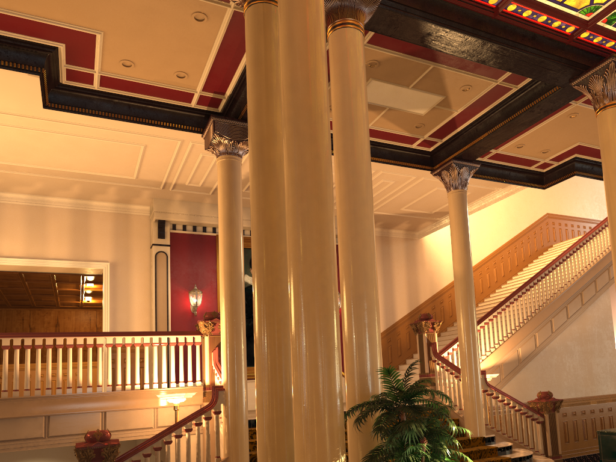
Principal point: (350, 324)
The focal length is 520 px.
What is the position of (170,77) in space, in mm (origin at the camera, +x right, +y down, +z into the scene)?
(-2439, -3298, 7004)

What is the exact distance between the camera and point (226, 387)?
23.7 feet

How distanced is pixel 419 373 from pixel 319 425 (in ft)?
23.8

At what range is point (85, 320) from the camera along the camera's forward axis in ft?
52.3

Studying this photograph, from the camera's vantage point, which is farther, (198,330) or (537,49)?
(198,330)

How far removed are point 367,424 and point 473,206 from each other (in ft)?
32.9

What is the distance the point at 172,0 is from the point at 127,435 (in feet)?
18.8

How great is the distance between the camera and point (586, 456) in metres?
12.0

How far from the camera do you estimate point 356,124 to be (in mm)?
4840

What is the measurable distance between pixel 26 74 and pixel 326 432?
22.2ft

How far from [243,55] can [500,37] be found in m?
3.17

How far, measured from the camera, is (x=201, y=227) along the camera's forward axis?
485 inches

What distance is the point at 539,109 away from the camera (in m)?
7.86

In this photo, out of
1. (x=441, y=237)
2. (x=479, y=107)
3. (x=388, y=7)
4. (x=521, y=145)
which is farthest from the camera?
(x=441, y=237)

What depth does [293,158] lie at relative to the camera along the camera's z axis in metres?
3.65

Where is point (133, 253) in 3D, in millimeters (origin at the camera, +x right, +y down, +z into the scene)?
(-4860, -1586, 11748)

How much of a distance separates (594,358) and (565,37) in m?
8.25

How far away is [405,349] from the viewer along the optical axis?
14748 mm

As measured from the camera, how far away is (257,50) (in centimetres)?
452

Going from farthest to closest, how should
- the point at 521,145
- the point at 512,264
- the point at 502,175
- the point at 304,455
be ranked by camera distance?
the point at 512,264, the point at 502,175, the point at 521,145, the point at 304,455

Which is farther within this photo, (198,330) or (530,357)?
(530,357)

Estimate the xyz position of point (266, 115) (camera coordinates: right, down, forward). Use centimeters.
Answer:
(-73, -177, 444)

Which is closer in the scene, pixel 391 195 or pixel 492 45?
pixel 492 45
